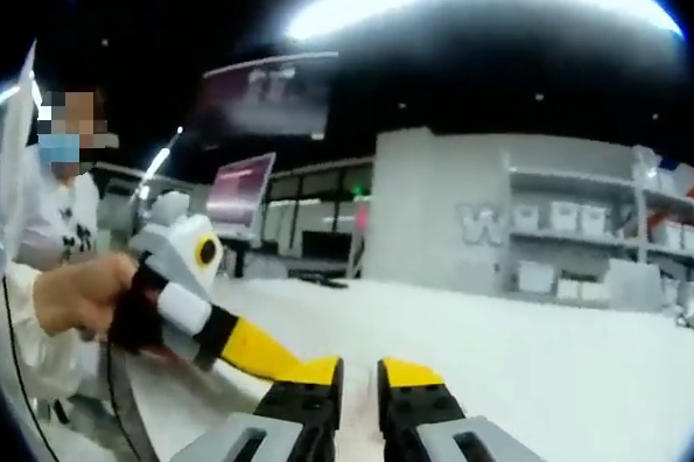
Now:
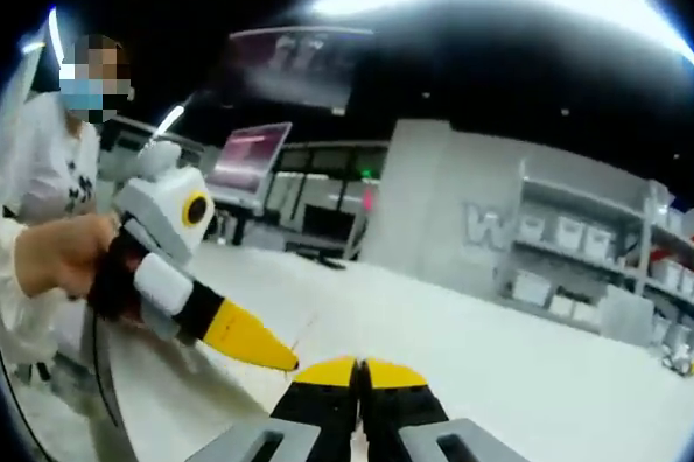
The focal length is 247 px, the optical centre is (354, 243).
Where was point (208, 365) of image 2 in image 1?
[229, 385]
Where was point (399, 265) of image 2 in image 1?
[402, 277]
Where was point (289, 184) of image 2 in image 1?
[283, 213]
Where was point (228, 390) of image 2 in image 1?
[244, 404]
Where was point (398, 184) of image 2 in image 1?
[389, 197]
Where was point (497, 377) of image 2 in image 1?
[505, 365]
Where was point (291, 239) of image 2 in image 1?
[292, 266]
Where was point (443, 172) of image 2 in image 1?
[432, 178]
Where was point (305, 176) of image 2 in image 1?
[297, 203]
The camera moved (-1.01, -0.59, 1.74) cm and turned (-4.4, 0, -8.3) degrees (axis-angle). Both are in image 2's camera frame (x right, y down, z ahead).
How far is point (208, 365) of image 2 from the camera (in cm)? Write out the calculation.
Same point in image 1: (229, 385)
Lens distortion: too large to triangulate
Depth ≈ 14.8 cm
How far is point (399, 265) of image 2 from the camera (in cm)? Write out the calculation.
Same point in image 1: (402, 277)
Lens distortion: small
Without the rotation = (402, 277) rotated by (4.4, 0, 8.3) degrees = (398, 264)
Parallax in x = 398 - 399 = -1 px, too small to triangulate
Depth ≈ 309.4 cm
